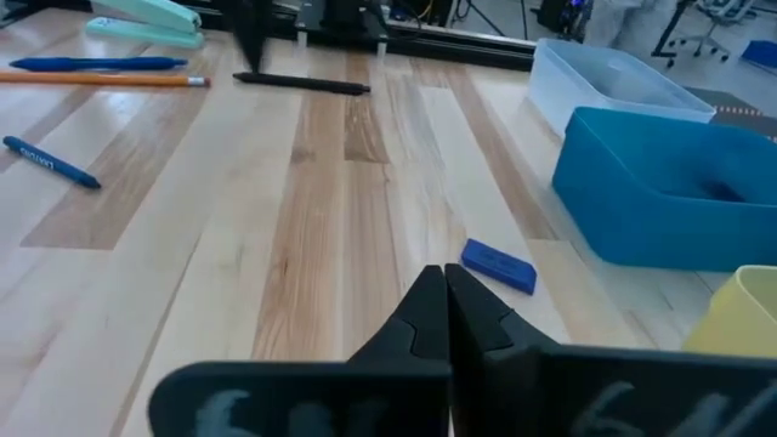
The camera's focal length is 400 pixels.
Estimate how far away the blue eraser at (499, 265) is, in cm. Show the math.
Physical size: about 5.1 cm
Edges: (462, 249), (536, 282)
Apparent size = sqrt((536 - 462)^2 + (282 - 249)^2) = 81 px
Distance from the camera = focal length * physical size / apparent size = 400 * 5.1 / 81 = 25.2 cm
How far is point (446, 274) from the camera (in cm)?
9.8
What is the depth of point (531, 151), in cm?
40.4
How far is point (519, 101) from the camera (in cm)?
50.4
